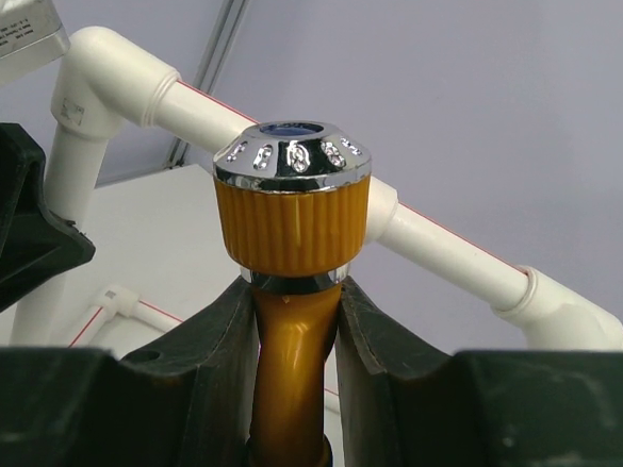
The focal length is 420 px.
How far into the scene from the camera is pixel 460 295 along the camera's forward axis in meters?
0.715

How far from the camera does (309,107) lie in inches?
28.80

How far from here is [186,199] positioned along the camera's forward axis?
0.762 m

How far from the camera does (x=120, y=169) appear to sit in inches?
30.78

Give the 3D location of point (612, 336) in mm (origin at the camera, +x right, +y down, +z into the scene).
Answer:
(159, 55, 221)

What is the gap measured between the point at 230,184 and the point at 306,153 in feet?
0.062

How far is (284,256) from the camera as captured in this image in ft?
0.324

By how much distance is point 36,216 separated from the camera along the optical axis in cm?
18.8

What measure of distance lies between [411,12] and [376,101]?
13.6 cm

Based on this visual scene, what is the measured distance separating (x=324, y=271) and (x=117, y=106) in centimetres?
14.7

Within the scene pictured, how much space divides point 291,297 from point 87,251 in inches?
7.62

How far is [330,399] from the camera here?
1.887 feet

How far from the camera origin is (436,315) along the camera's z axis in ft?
2.456

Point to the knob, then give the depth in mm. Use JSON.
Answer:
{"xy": [292, 161], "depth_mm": 92}

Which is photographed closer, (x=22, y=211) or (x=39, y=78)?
(x=22, y=211)

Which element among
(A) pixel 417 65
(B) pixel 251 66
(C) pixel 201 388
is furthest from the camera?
(B) pixel 251 66

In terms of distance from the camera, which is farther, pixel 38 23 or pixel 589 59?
pixel 589 59

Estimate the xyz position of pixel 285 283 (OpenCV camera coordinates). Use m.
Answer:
(-0.006, 0.013, 0.105)
